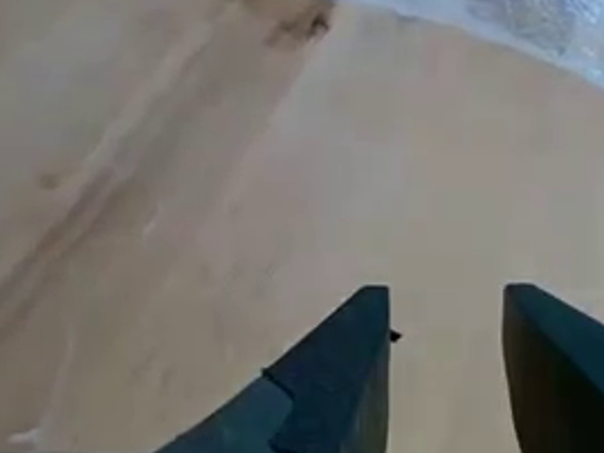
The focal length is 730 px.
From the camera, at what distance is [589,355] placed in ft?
0.257

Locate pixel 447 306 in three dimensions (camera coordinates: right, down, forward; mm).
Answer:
(44, 24, 217)

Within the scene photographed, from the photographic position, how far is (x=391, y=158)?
0.811ft

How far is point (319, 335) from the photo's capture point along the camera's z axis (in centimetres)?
8.9

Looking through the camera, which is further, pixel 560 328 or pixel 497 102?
pixel 497 102

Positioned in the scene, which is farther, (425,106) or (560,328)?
(425,106)

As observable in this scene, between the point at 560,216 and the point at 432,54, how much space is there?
0.271 ft

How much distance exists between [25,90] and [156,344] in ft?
0.329

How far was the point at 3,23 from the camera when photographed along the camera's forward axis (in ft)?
0.840

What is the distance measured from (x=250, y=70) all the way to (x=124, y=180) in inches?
2.54

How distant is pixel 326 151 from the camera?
9.63 inches

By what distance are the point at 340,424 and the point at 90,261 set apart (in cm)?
15.6

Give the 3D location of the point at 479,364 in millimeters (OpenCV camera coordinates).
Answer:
(51, 40, 207)

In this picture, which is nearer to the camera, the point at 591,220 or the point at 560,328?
the point at 560,328

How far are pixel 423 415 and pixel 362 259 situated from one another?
0.051m

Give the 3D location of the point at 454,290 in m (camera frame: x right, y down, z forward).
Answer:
(0.047, 0.019, 0.220)

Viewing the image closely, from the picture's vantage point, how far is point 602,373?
0.074 m

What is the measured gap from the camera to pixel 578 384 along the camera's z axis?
0.242 ft

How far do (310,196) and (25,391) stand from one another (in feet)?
0.324

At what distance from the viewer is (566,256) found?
0.760ft

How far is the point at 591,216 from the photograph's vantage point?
0.795 feet
